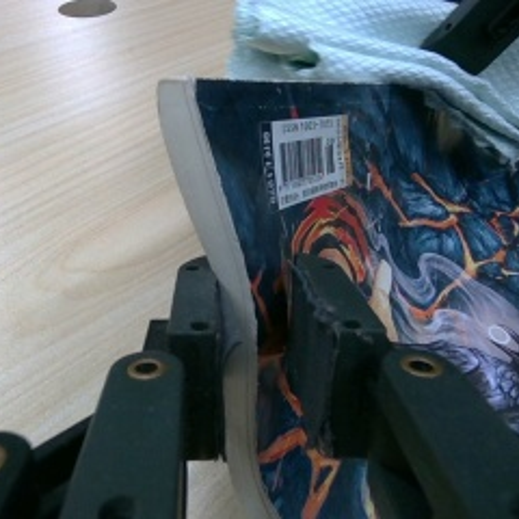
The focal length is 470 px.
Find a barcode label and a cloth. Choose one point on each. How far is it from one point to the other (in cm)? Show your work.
Barcode label: at (305, 143), depth ≈ 10.9 cm
Cloth: at (305, 40), depth ≈ 16.5 cm
Difference in the image plane ≈ 5.2 cm
Depth difference = 16.5 - 10.9 = 5.6 cm
Distance = √(difference in the image plane² + depth difference²) = √(5.2² + 5.6²) = 7.6 cm
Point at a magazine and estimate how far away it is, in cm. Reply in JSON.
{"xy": [509, 260], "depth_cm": 17.8}
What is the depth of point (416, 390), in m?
0.063
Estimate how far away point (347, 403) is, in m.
0.074
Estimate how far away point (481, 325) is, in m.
0.155
